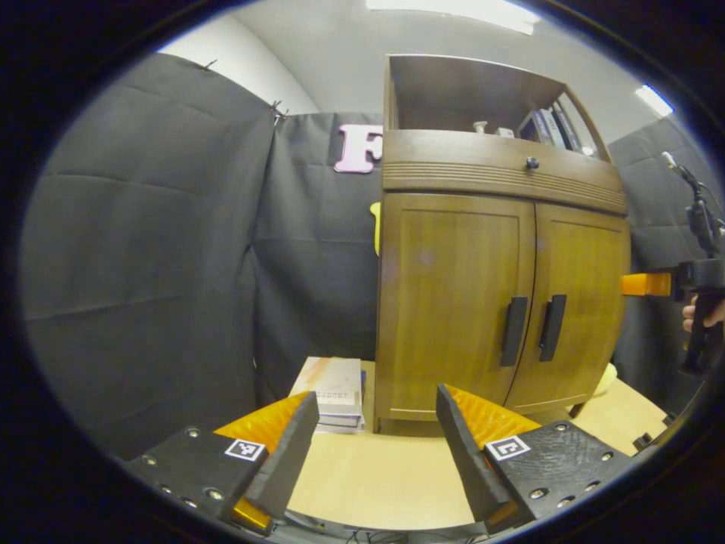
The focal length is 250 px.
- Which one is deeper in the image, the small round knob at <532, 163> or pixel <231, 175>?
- pixel <231, 175>
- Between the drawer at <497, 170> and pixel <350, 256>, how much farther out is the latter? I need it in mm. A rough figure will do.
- 679 mm
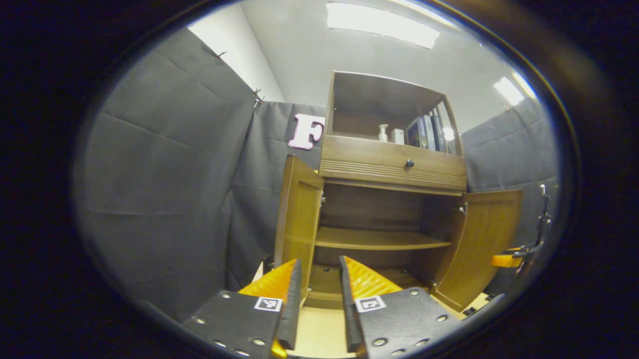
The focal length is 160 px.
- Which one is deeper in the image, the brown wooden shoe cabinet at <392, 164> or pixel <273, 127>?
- pixel <273, 127>
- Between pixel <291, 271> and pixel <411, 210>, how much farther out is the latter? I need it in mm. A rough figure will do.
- 610 mm
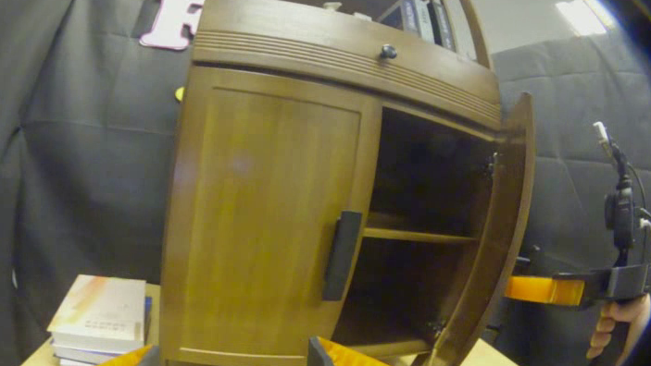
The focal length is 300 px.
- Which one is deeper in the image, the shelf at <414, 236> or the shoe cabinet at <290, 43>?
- the shelf
